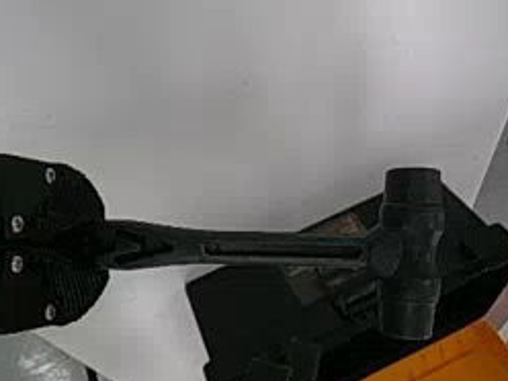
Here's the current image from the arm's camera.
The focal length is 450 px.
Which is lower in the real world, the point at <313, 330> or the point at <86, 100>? the point at <86, 100>
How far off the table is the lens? 277 millimeters
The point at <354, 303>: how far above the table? 120 millimeters
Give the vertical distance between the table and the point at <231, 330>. 85 millimeters
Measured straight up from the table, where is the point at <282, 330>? 110 millimeters
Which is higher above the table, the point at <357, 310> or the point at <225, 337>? the point at <357, 310>
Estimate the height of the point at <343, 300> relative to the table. 113 millimeters
